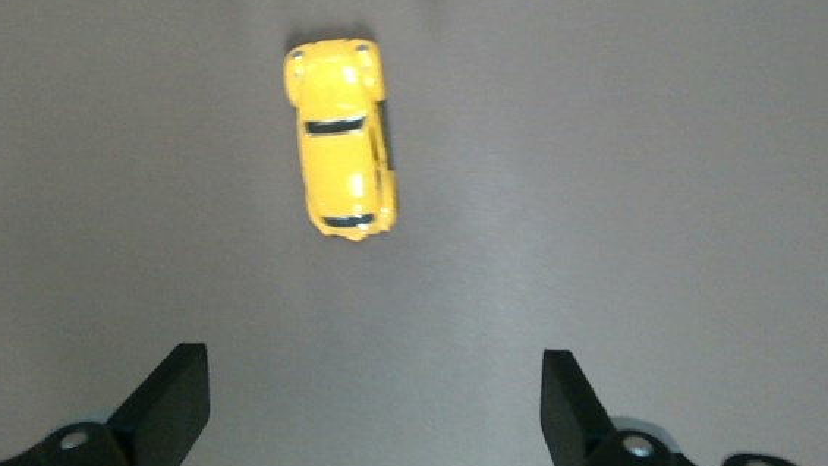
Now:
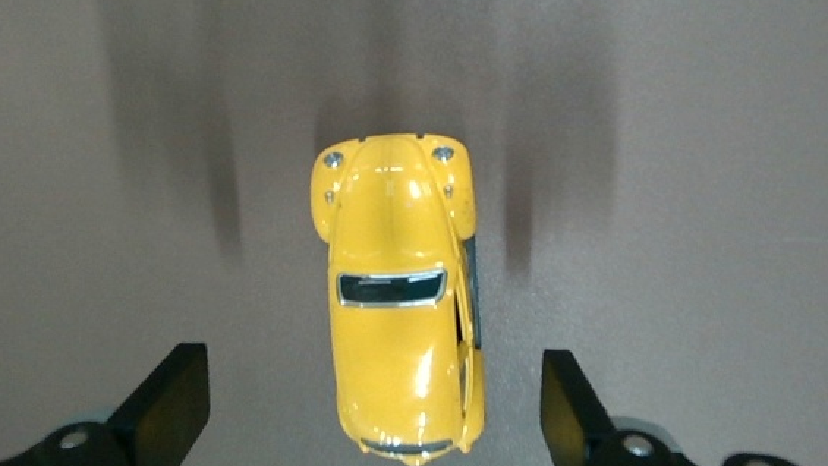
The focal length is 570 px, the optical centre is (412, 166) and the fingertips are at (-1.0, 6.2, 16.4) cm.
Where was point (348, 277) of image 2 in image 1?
[310, 122]
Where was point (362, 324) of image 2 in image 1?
[319, 146]
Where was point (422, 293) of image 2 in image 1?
[352, 127]
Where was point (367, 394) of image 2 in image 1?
[324, 189]
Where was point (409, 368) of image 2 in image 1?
[349, 172]
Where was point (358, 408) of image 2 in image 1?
[319, 198]
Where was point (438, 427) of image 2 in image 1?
[367, 203]
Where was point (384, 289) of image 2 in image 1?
[331, 127]
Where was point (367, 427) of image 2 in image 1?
[326, 211]
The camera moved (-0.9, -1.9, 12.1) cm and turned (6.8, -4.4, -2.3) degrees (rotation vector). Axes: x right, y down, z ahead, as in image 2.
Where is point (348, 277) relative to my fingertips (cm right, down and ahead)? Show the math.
Match in image 1: (310, 122)
Lens distortion: small
Without the rotation = (310, 122) rotated by (-6.8, 4.4, 2.3) degrees = (355, 187)
Parallax in y = 187 - 277 = -90 px
Pixels from centre = 187 - 166 = 21 px
Depth = (focal length * move down - pixels from centre * move ahead) / parallax = (570 * (-1.9) - 21 * 12.1) / (-90) = (-1083 - 254.1) / (-90) = -1337.1 / (-90) = 14.9 cm
Right of the camera = (x - centre x) * depth / focal length = (348 - 412) * 14.9 / 570 = -1.7 cm
Down from the camera = (y - centre y) * depth / focal length = (277 - 166) * 14.9 / 570 = 2.9 cm
Offset = (right, down, depth) - fingertips = (-1.7, 2.9, 14.9) - (-1.0, 6.2, 16.4) = (-0.7, -3.3, -1.5) cm
Would the fingertips close on that exact spot? no
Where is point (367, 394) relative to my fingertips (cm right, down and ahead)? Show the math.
Match in image 1: (324, 189)
Lens distortion: small
Without the rotation = (324, 189) rotated by (-6.8, 4.4, 2.3) degrees = (365, 254)
Parallax in y = 254 - 394 = -140 px
Pixels from centre = 254 - 166 = 88 px
Depth = (focal length * move down - pixels from centre * move ahead) / parallax = (570 * (-1.9) - 88 * 12.1) / (-140) = (-1083 - 1064.8) / (-140) = -2147.8 / (-140) = 15.3 cm
Right of the camera = (x - centre x) * depth / focal length = (367 - 412) * 15.3 / 570 = -1.2 cm
Down from the camera = (y - centre y) * depth / focal length = (394 - 166) * 15.3 / 570 = 6.1 cm
Offset = (right, down, depth) - fingertips = (-1.2, 6.1, 15.3) - (-1.0, 6.2, 16.4) = (-0.2, -0.1, -1.1) cm
Would the fingertips close on that exact spot? yes
